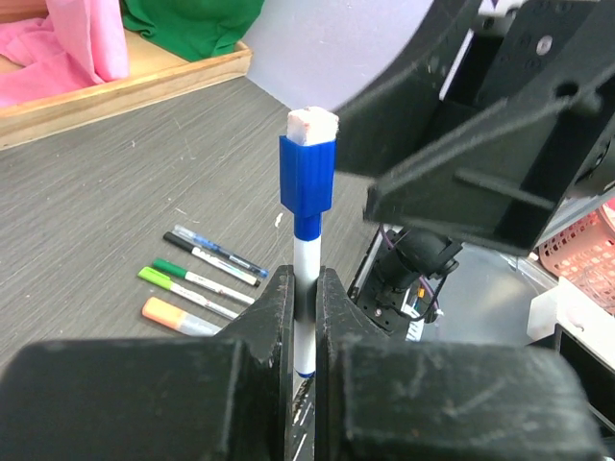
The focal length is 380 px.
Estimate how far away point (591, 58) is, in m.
0.125
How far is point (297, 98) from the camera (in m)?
0.824
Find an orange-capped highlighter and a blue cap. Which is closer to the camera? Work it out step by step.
Orange-capped highlighter: at (159, 311), depth: about 42.2 cm
Blue cap: at (306, 165), depth: about 10.5 cm
Comparison: 10.5 < 42.2
Closer to the camera: blue cap
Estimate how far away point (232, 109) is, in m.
0.714
